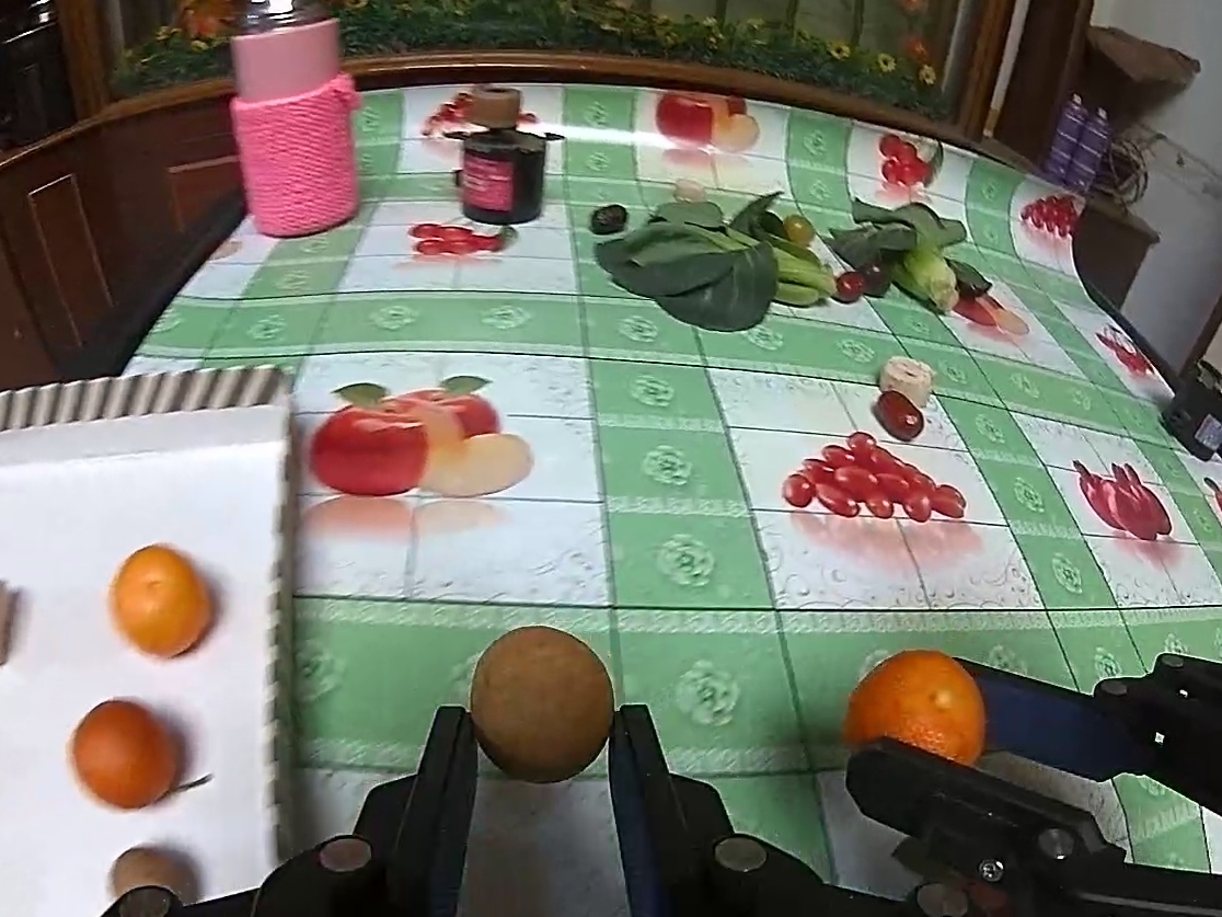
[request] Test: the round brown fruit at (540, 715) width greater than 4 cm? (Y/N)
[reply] N
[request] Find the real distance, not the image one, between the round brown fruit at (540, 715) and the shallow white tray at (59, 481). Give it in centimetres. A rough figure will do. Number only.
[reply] 24
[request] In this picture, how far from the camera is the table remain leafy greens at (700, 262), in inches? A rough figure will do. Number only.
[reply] 14
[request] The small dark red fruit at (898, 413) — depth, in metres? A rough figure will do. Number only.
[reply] 0.28
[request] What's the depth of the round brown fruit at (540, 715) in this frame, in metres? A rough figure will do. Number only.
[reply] 0.11
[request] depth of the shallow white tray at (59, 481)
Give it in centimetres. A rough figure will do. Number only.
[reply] 23
